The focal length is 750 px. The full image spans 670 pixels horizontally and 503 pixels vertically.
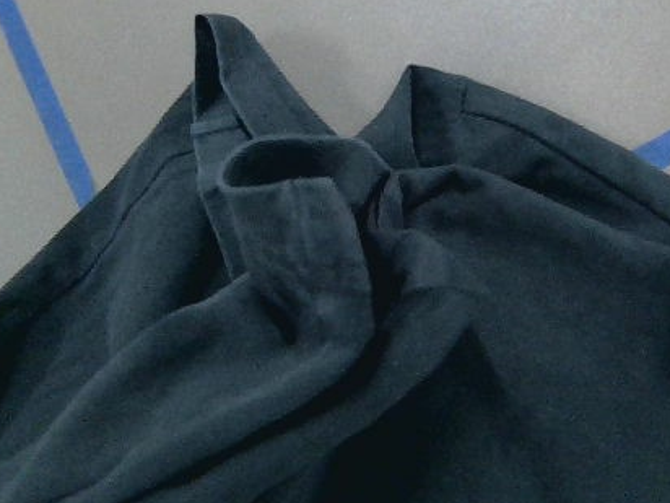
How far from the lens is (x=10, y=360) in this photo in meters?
0.27

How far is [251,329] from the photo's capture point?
0.21 m

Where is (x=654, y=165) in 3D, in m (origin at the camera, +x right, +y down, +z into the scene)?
(0.102, -0.027, 0.237)

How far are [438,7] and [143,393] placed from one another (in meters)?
0.16

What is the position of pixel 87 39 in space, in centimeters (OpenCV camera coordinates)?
(-9.4, -8.0, 29.2)

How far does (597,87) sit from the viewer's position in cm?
24.3

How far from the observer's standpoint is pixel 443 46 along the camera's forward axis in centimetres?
25.6

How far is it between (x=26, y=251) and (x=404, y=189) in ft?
0.49

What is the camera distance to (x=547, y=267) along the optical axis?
0.23 metres

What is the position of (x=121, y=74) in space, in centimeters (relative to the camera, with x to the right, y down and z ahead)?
(-7.9, -6.6, 28.6)

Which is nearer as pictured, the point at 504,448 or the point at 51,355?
the point at 504,448

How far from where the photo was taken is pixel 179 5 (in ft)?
0.93

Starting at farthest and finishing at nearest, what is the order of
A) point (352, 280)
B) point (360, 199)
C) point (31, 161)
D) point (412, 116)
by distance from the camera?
point (31, 161) → point (412, 116) → point (360, 199) → point (352, 280)

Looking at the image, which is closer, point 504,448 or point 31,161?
point 504,448

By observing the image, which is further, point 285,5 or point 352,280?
point 285,5

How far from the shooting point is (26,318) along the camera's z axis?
0.27 meters

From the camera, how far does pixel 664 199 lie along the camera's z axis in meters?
0.23

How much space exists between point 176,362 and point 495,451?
0.10 meters

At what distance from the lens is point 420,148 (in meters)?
0.25

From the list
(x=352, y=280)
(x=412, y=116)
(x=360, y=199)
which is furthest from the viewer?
(x=412, y=116)

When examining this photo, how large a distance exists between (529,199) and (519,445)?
0.246 feet

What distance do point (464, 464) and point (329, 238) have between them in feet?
0.26

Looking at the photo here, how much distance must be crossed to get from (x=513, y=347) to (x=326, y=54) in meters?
0.12
